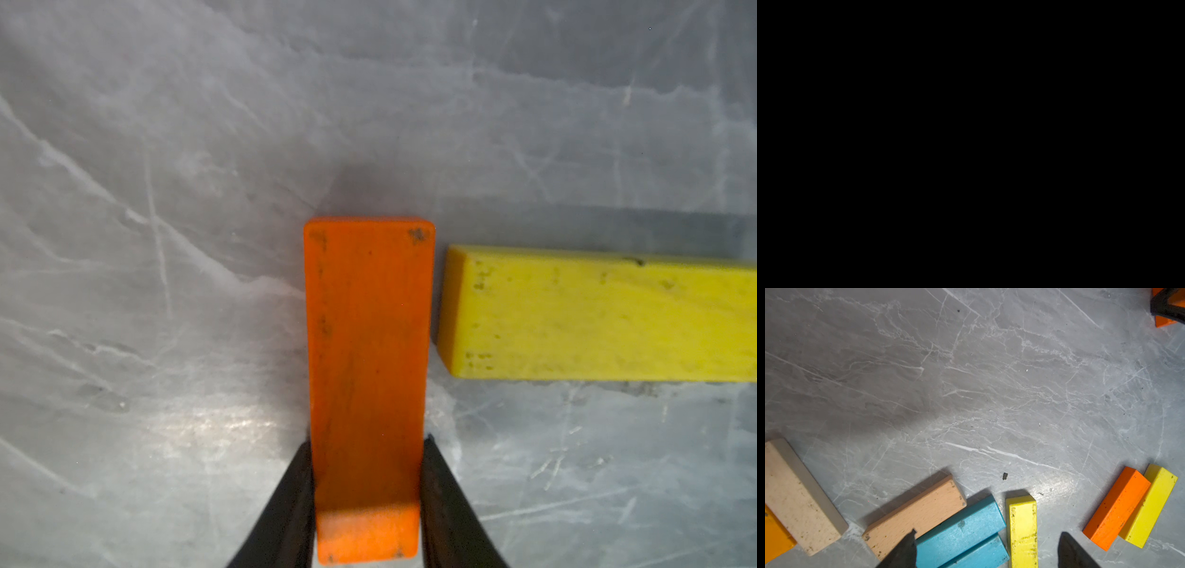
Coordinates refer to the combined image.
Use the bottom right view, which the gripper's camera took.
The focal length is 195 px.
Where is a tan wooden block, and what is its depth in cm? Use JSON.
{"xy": [915, 518], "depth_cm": 17.3}
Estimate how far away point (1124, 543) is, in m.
0.244
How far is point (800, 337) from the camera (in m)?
0.154
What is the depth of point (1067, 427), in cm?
20.9
